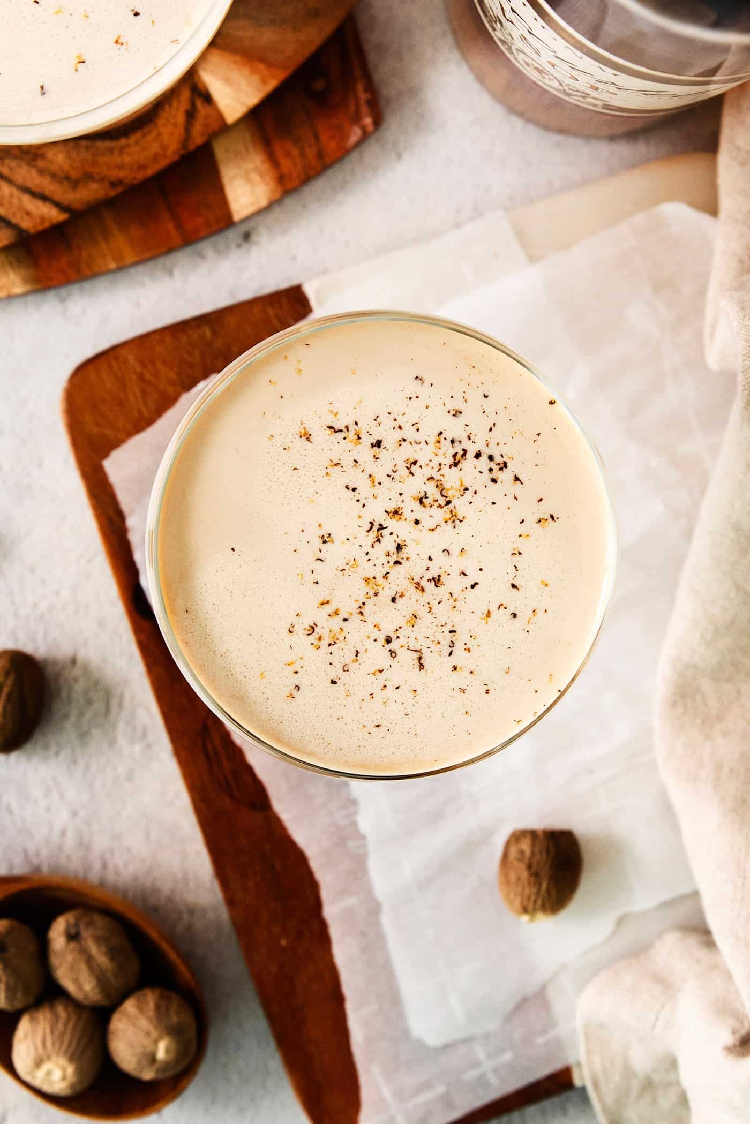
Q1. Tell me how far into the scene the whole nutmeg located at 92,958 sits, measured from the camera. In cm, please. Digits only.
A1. 28.0

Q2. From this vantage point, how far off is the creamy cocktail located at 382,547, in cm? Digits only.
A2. 24.6

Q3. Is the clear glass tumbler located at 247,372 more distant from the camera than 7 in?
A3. Yes

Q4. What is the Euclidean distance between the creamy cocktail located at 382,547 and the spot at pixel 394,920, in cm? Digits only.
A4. 9.8

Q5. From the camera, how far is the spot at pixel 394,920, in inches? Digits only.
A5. 11.4

